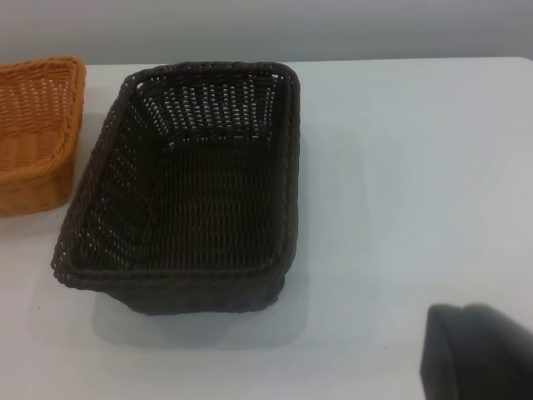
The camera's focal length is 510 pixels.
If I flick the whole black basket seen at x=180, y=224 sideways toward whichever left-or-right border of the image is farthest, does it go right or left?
right
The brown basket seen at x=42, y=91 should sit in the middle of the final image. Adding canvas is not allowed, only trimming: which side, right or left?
right
